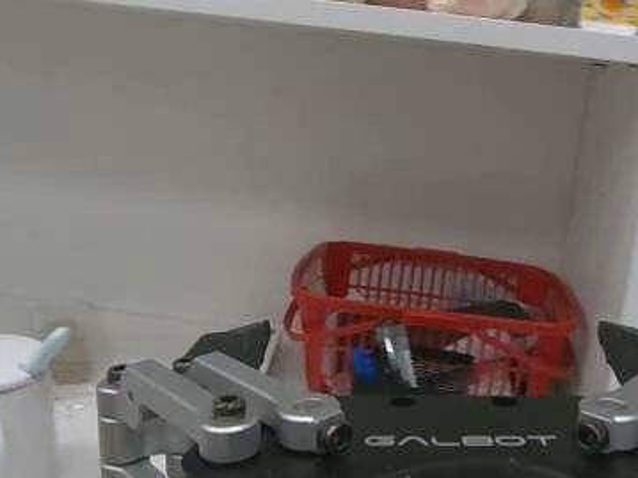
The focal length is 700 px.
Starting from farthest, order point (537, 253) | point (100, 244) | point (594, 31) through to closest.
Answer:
point (100, 244) > point (537, 253) > point (594, 31)

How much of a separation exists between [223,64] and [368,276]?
264mm

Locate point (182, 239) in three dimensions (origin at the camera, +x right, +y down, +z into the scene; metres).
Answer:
(-0.144, -0.002, 0.770)

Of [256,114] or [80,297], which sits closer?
[256,114]

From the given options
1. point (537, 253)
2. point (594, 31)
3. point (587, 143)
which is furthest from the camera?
point (537, 253)

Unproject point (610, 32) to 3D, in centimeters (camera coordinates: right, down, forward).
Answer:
(20.2, -14.3, 45.2)

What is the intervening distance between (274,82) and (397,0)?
0.202 metres

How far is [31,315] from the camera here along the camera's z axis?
77.7 centimetres

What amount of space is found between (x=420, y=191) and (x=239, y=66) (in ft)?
0.737

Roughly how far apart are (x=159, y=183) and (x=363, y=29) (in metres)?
0.374

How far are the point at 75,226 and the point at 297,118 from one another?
27.3 cm

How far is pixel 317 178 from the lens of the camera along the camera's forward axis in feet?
2.387

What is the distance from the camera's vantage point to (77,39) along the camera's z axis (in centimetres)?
73.3

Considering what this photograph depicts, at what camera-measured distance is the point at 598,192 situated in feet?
1.882

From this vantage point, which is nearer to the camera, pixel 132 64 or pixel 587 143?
pixel 587 143

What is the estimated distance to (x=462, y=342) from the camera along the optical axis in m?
0.561

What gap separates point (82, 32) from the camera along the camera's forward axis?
730 millimetres

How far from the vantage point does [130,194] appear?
0.767 metres

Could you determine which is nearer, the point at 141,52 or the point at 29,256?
the point at 141,52

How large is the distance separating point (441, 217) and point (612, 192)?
21.5cm

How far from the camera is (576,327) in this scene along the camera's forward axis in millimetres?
556

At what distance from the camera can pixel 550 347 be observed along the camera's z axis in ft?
1.829

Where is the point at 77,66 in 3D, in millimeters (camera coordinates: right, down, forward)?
(-249, -180, 740)
